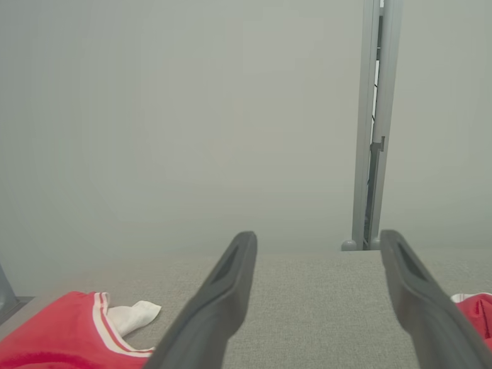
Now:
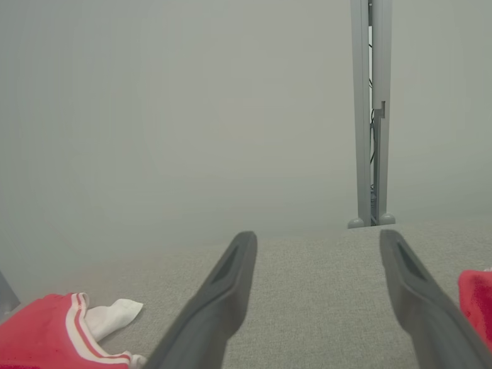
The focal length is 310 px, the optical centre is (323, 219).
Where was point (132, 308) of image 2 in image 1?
[152, 310]
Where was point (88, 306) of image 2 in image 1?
[109, 305]
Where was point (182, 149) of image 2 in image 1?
[193, 162]
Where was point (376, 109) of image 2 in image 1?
[376, 142]
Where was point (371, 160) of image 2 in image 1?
[368, 183]
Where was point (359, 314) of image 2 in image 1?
[353, 329]
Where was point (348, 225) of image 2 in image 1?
[342, 247]
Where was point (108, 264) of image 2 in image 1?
[121, 266]
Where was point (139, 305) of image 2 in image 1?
[158, 307]
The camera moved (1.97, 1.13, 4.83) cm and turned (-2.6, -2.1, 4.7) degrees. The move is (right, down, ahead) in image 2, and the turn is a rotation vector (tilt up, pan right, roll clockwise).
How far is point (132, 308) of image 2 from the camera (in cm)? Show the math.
In image 1: (152, 310)
Lens distortion: small
Corrected for the turn = (152, 310) rotated by (2.6, 2.1, -4.7) degrees = (176, 306)
Parallax in x = 176 - 132 = 44 px
Pixels from centre = 176 - 323 = -147 px
Depth = (focal length * move right - pixels from centre * move ahead) / parallax = (310 * 1.97 - (-147) * 4.83) / 44 = (610.7 - (-710.01)) / 44 = 1320.71 / 44 = 30.0 cm
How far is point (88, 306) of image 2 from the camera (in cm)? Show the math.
In image 1: (109, 305)
Lens distortion: too large to triangulate
Depth ≈ 32.3 cm
